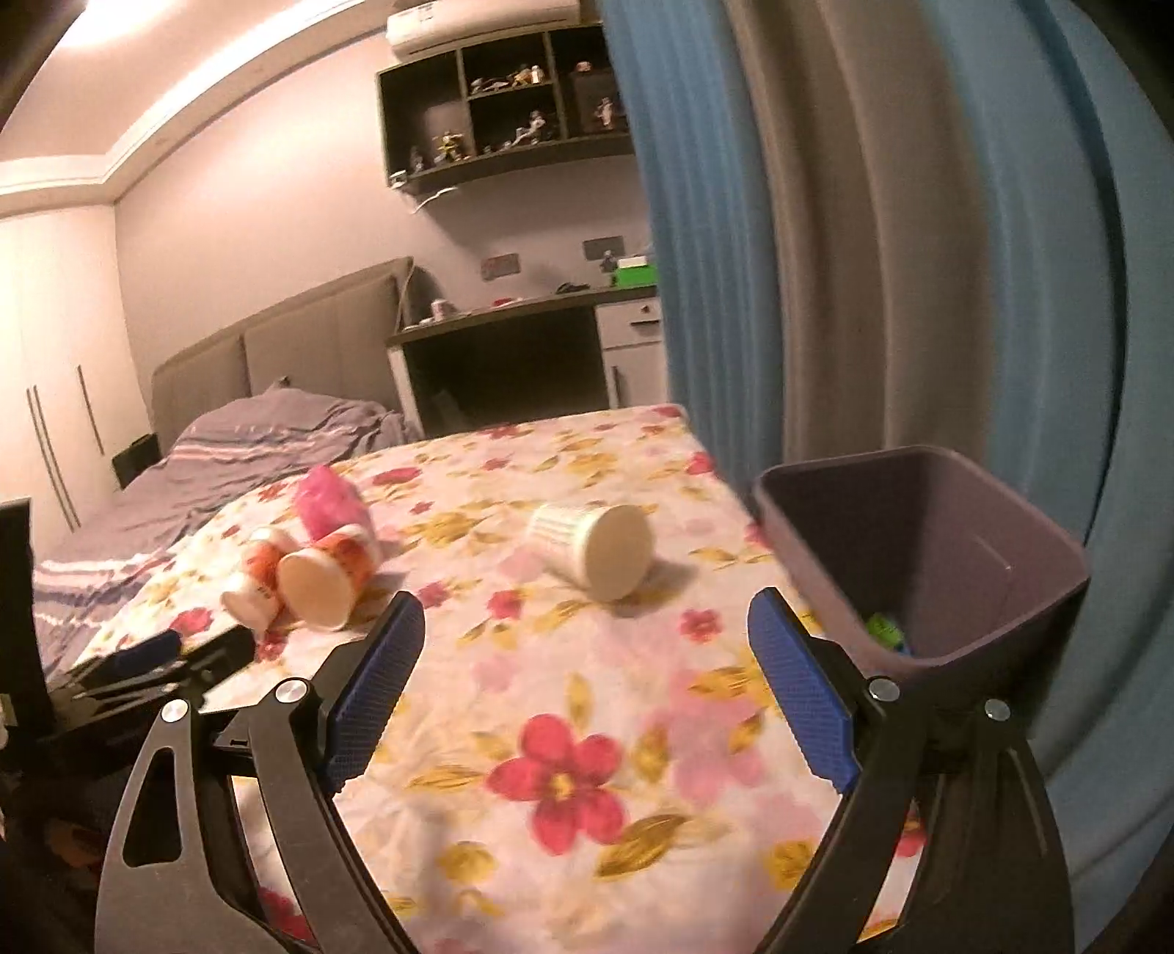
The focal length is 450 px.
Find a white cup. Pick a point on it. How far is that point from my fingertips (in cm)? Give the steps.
Where the fingertips would meet: pixel (587, 605), depth ≈ 12.9 cm
White cup: pixel (595, 547), depth ≈ 29.4 cm
Forward = object depth − fingertip depth = 29.4 − 12.9 = 16.5 cm
Right of the fingertips ≈ 0.6 cm
Down from the fingertips ≈ 0.8 cm
Distance = √(forward² + right² + down²) = √(16.5² + 0.6² + 0.8²) = 16.5 cm
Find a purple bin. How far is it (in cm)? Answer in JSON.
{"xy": [954, 573], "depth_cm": 33.0}
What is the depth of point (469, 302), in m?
1.898
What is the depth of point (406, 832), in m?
0.163
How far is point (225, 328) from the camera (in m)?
1.789
